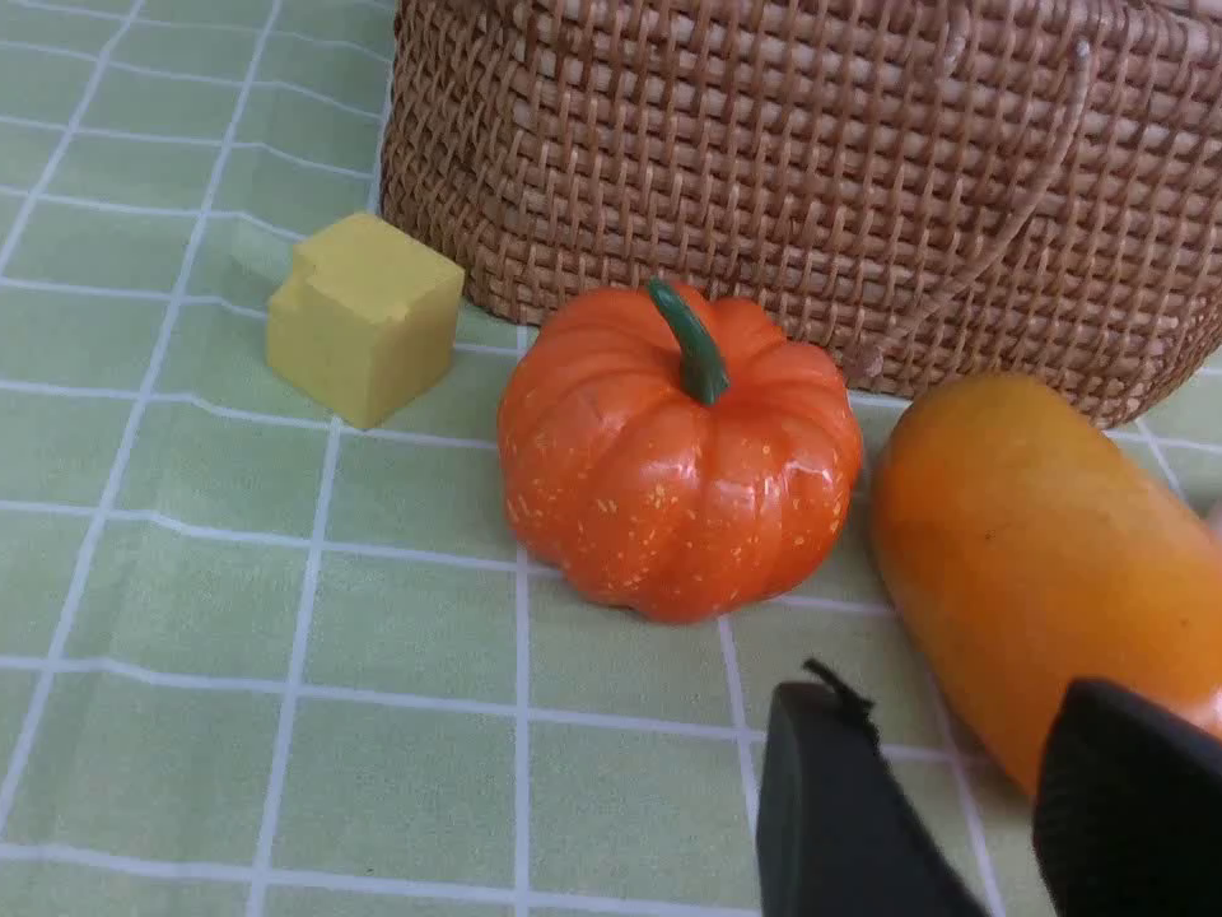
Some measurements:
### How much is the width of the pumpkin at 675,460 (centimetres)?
7.8 cm.

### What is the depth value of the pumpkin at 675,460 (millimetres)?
231 mm.

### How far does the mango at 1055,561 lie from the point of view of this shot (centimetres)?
23.1 cm.

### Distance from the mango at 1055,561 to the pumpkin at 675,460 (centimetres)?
7.8 cm.

